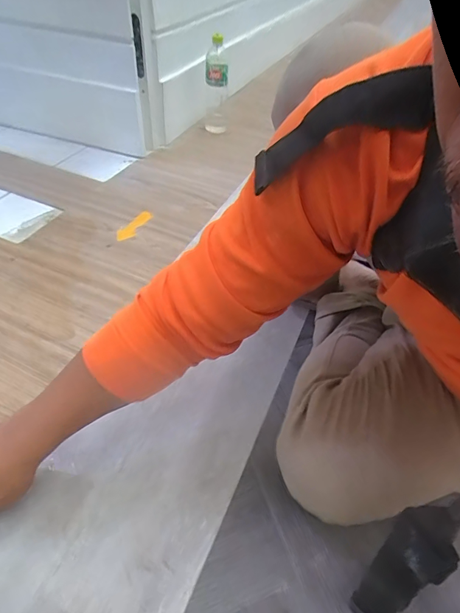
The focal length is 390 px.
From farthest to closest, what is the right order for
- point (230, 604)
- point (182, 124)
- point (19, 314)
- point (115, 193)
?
1. point (182, 124)
2. point (115, 193)
3. point (19, 314)
4. point (230, 604)

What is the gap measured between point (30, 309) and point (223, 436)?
0.419 meters

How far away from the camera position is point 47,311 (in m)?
0.701

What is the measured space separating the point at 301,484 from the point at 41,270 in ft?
2.079

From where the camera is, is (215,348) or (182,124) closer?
(215,348)

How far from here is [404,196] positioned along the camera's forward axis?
0.253 meters

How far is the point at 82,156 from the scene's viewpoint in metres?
1.125

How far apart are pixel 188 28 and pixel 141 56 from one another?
0.222m

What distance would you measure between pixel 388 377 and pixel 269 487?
21.3cm

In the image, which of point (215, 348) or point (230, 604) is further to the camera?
point (230, 604)

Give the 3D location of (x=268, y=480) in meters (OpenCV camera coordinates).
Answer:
(0.052, 0.234, 0.522)

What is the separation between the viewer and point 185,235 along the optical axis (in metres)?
0.886

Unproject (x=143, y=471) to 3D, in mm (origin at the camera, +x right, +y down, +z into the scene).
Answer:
(-118, 224, 529)

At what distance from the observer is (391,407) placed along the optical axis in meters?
0.432

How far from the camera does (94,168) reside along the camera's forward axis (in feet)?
3.884

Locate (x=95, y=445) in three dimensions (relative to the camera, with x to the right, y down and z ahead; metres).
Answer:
(-0.185, 0.191, 0.536)

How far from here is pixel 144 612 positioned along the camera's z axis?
424mm

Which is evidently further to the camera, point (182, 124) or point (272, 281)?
point (182, 124)

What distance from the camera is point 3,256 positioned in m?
0.793

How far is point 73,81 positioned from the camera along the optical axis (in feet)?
3.340

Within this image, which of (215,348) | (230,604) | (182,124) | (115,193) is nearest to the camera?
(215,348)

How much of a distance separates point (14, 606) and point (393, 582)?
391 millimetres

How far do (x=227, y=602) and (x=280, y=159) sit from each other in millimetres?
466
